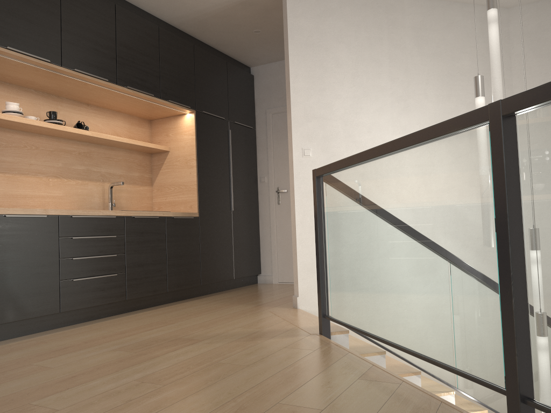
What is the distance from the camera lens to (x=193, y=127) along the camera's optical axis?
16.0 ft

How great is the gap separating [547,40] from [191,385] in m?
4.44

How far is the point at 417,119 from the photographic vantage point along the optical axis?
4259 millimetres

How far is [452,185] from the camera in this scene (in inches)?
66.6

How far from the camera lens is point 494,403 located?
3.19 m

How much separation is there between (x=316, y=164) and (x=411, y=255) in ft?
6.85

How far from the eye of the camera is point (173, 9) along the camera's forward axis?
14.4 ft

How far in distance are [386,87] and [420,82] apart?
0.36 metres

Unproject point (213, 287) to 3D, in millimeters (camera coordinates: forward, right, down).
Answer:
(5061, -653, 865)

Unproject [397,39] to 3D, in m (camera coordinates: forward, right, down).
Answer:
(4.25, 1.09, -1.49)

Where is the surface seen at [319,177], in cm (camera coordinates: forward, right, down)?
(291, 27, -18)

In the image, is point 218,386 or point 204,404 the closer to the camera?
point 204,404

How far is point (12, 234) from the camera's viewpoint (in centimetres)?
309

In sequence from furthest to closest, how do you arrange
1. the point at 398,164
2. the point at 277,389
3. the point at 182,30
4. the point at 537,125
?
the point at 182,30 → the point at 398,164 → the point at 277,389 → the point at 537,125

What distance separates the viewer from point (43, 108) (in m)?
4.02

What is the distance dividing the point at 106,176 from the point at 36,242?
1.42 meters

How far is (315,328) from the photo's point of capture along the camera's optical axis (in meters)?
3.04

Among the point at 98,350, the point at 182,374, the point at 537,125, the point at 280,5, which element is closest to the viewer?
the point at 537,125

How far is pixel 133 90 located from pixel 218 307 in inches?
79.1

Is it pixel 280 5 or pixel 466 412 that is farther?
pixel 280 5

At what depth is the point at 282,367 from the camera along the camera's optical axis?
2.21 m

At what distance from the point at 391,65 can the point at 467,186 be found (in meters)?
2.88

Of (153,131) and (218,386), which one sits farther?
(153,131)
